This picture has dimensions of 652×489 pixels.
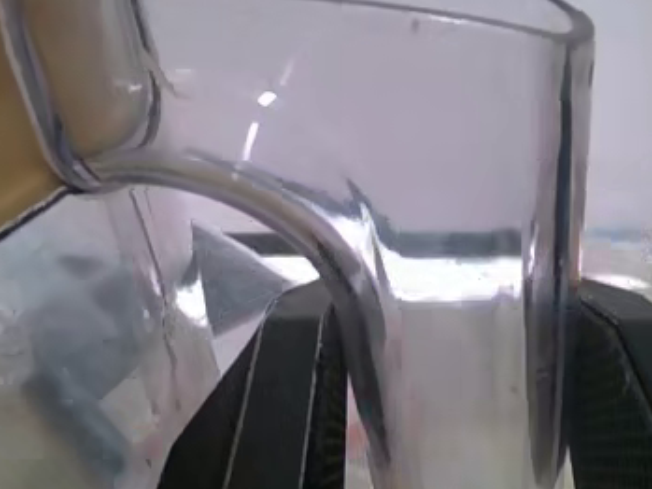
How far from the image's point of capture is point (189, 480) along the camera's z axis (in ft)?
0.209

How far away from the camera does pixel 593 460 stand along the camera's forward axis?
8.1 centimetres

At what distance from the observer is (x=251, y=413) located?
0.069m

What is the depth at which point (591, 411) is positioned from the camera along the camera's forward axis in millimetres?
80

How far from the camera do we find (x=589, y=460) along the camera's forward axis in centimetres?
8.2

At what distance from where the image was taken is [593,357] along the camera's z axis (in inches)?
3.09

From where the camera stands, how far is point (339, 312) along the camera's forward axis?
8.4cm

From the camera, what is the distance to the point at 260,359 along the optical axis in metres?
0.074

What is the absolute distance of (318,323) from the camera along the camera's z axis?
3.09 inches
